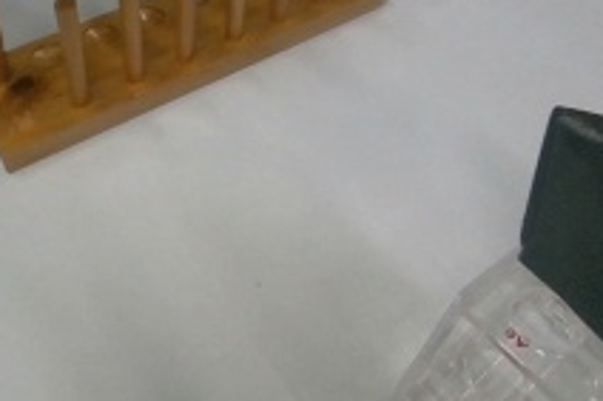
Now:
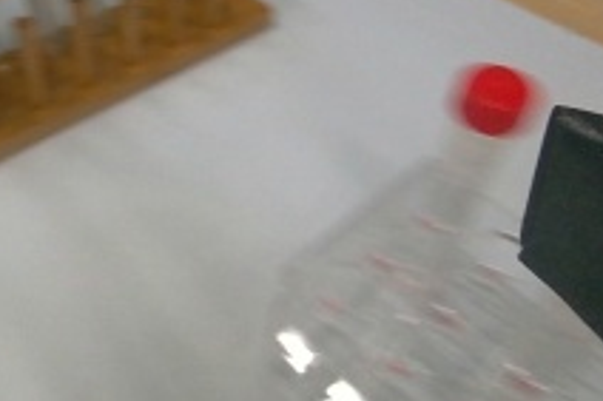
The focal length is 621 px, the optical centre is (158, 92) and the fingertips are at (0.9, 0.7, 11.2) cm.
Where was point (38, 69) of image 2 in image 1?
[137, 38]
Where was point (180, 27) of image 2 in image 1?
[287, 0]
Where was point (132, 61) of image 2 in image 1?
[235, 35]
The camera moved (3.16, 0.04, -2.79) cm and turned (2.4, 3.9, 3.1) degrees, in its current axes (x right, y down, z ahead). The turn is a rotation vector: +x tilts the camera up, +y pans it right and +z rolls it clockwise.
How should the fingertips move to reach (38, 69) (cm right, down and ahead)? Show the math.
In image 1: (137, 38)
Lens distortion: small
With the camera's turn undone = (137, 38) rotated by (-2.4, -3.9, -3.1) degrees = (92, 66)
Shift in x = 92 - 38 = 54 px
Pixels from centre = 92 - 158 = -66 px
Depth = (focal length · move right - pixels from centre · move ahead) / shift = (621 · 3.16 - (-66) · (-2.79)) / 54 = (1962.36 - 184.14) / 54 = 1778.22 / 54 = 32.9 cm
Right of the camera = (x - centre x) · depth / focal length = (38 - 158) · 32.9 / 621 = -6.4 cm
Down from the camera = (y - centre y) · depth / focal length = (69 - 92) · 32.9 / 621 = -1.2 cm
From the fingertips = (right, down, depth) - fingertips = (-6.4, -1.2, 32.9) - (0.9, 0.7, 11.2) = (-7.3, -1.9, 21.7) cm
Between the fingers? no
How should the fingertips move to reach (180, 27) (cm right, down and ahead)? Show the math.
In image 1: (287, 0)
Lens distortion: small
With the camera's turn undone = (287, 0) rotated by (-2.4, -3.9, -3.1) degrees = (239, 22)
Shift in x = 239 - 180 = 59 px
Pixels from centre = 239 - 158 = 81 px
Depth = (focal length · move right - pixels from centre · move ahead) / shift = (621 · 3.16 - 81 · (-2.79)) / 59 = (1962.36 - (-225.99)) / 59 = 2188.35 / 59 = 37.1 cm
Right of the camera = (x - centre x) · depth / focal length = (180 - 158) · 37.1 / 621 = 1.3 cm
Down from the camera = (y - centre y) · depth / focal length = (27 - 92) · 37.1 / 621 = -3.9 cm
From the fingertips = (right, down, depth) - fingertips = (1.3, -3.9, 37.1) - (0.9, 0.7, 11.2) = (0.4, -4.6, 25.9) cm
Between the fingers? no
